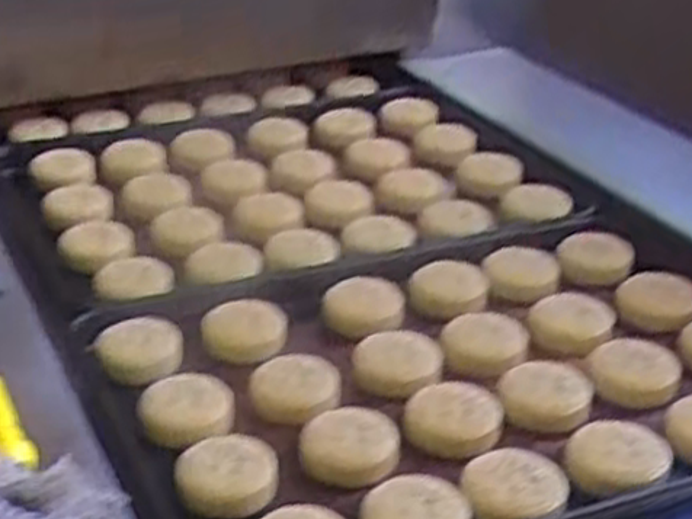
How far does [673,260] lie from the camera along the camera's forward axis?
3.735 feet

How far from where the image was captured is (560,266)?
43.93 inches

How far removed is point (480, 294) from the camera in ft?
3.488

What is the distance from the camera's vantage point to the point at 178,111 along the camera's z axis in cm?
141.7

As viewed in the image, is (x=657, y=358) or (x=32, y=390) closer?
(x=32, y=390)

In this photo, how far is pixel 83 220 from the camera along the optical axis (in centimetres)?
112.2

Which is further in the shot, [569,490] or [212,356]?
[212,356]

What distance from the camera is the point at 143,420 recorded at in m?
0.826

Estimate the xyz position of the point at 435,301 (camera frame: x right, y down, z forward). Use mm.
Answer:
(85, 42, 1040)

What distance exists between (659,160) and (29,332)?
0.890m

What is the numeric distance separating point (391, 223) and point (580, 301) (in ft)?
0.748

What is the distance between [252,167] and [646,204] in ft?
1.560

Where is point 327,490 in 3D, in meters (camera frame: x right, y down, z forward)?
(-0.013, 0.170, 0.770)

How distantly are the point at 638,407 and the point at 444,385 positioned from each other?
0.162 metres

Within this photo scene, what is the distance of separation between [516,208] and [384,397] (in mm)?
447

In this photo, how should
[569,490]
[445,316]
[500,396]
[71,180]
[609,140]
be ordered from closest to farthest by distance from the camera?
[569,490], [500,396], [445,316], [71,180], [609,140]

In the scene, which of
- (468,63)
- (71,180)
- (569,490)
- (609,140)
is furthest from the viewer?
(468,63)

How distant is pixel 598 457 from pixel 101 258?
530 mm

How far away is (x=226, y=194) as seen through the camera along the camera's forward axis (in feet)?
4.080

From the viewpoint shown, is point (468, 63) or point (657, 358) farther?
point (468, 63)

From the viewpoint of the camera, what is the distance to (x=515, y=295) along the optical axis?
3.512 ft

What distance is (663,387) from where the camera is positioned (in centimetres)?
92.7

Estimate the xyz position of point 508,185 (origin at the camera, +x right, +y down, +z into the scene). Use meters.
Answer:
(0.189, -0.085, 1.306)
